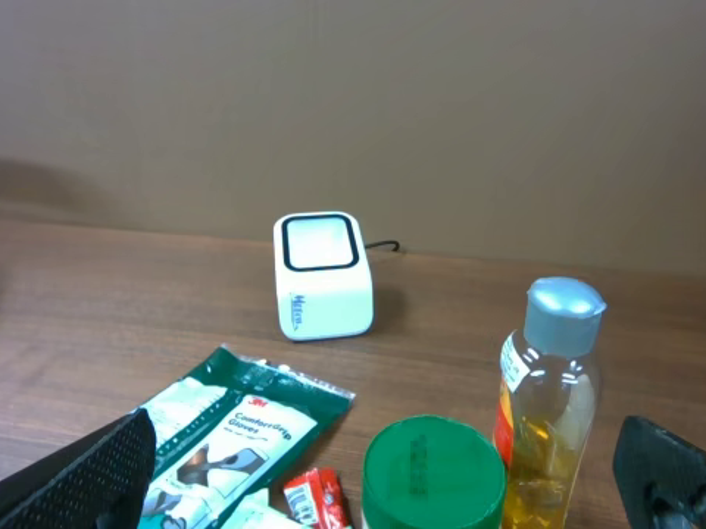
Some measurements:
Along the gripper's pointing direction, the thin red packet lies ahead of the fingertips by 5.3 inches.
In the plane perpendicular to the gripper's axis, the tool must move to align with the thin red packet by 1.8 inches to the left and 7.0 inches down.
